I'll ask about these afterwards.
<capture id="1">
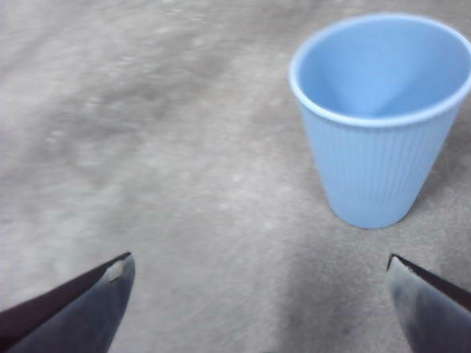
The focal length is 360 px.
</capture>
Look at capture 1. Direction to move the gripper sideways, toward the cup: right.
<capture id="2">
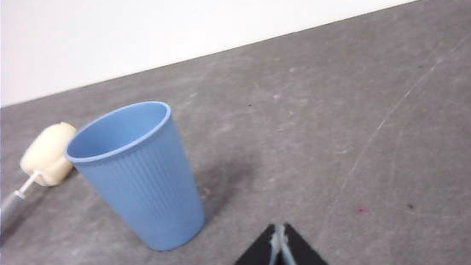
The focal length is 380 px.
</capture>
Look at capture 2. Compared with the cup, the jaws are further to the right in the image.
